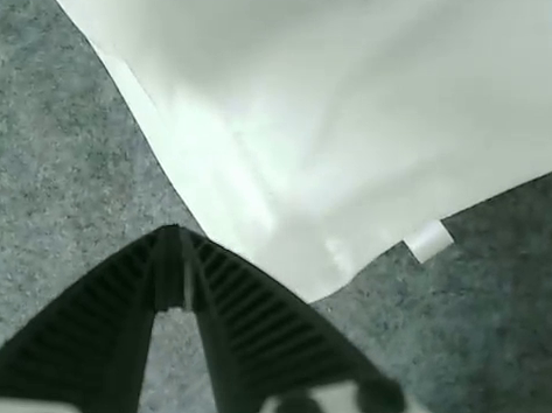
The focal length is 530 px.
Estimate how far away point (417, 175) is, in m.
0.185
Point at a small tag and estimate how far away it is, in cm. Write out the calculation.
Location: (428, 242)
Edge pixels: (412, 252), (446, 229)
Size in pixels = sqrt((446 - 412)**2 + (252 - 229)**2) = 41 px
Physical size ~ 1.5 cm
Distance from the camera = focal length * physical size / size in pixels = 530 * 1.5 / 41 = 19.4 cm
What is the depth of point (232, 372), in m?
0.087
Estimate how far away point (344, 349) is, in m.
0.089
